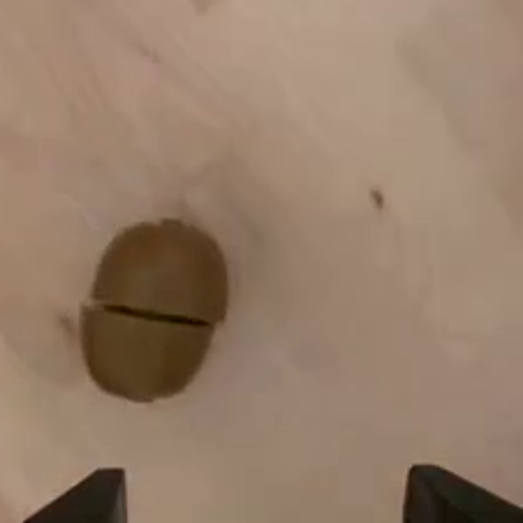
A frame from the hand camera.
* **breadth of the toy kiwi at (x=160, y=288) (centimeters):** 4.5
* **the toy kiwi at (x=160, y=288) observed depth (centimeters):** 25.2
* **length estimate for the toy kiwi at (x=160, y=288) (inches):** 2.6
